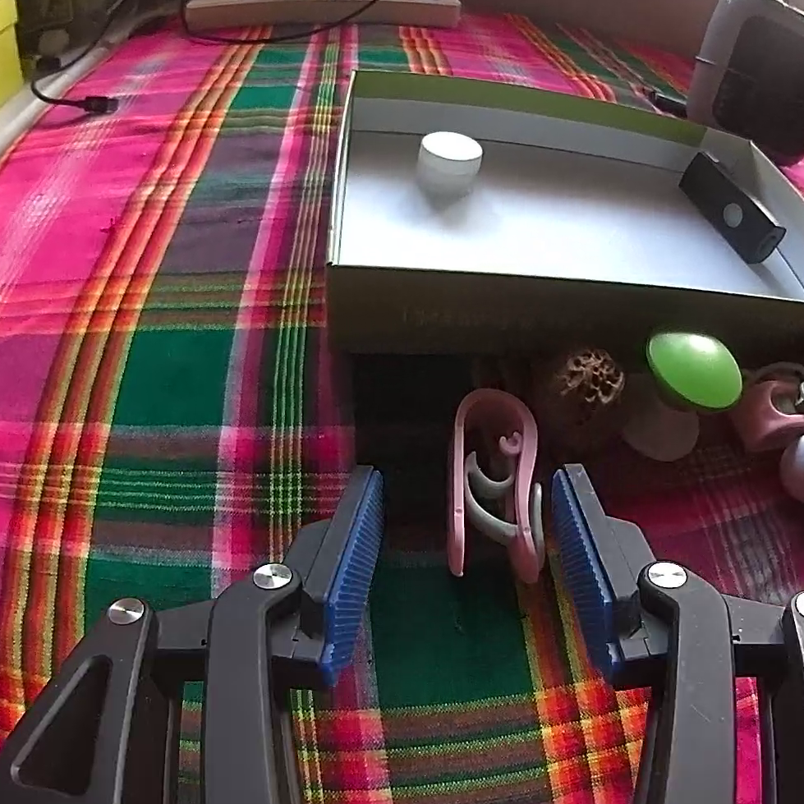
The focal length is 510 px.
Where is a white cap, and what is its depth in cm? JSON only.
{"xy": [449, 166], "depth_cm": 20.3}
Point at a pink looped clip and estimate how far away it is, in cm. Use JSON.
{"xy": [496, 490], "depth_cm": 12.2}
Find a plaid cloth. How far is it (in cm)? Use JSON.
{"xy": [82, 383], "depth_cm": 12.7}
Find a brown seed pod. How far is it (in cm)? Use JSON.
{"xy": [587, 379], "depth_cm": 13.1}
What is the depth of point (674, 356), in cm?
13.8
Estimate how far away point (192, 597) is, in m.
0.100
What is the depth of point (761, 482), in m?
0.151
